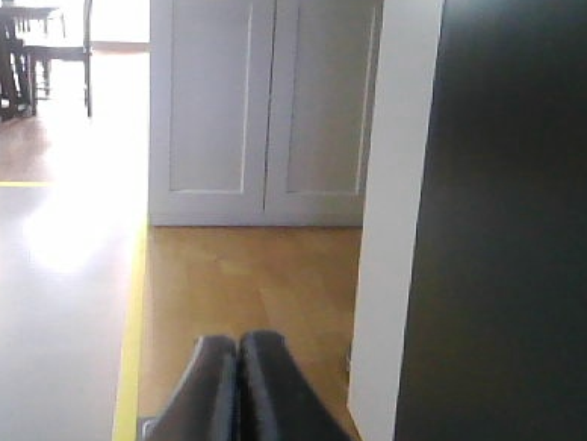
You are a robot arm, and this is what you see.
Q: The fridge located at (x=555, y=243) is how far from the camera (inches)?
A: 32.7 inches
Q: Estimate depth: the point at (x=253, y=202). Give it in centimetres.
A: 297.3 centimetres
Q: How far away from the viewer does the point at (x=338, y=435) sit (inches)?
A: 3.5 inches
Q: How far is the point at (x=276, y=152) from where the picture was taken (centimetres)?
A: 290.9 centimetres
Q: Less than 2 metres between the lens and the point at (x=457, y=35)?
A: yes
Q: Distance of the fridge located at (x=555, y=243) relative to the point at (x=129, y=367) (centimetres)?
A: 139.9 centimetres
